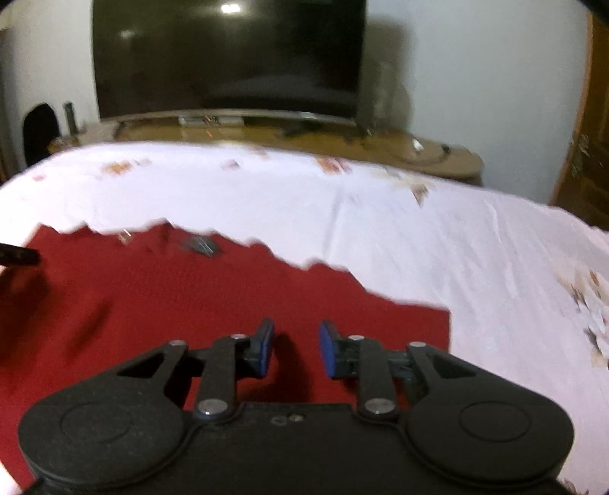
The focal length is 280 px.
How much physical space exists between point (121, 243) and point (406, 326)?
0.283 meters

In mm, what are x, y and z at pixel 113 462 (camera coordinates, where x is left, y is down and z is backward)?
(34, 37, -33)

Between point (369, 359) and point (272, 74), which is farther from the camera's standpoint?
point (272, 74)

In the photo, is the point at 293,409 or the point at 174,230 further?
the point at 174,230

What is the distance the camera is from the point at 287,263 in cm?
24.9

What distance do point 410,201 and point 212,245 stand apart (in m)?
0.278

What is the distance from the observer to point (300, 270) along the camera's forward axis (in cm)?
23.3

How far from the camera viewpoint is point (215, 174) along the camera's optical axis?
1.380ft

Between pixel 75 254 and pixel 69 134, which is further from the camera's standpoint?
pixel 69 134

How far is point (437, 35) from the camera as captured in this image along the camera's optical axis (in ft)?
2.375

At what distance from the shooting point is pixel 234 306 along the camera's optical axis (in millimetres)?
192

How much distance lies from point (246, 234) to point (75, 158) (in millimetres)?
572

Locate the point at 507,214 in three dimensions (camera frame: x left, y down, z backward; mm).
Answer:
(-354, -72, -380)

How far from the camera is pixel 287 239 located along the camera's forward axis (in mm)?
303

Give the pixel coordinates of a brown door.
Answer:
(586, 152)

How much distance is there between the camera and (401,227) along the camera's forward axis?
33.1 cm

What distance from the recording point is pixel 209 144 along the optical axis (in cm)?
84.0

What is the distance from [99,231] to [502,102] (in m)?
1.335
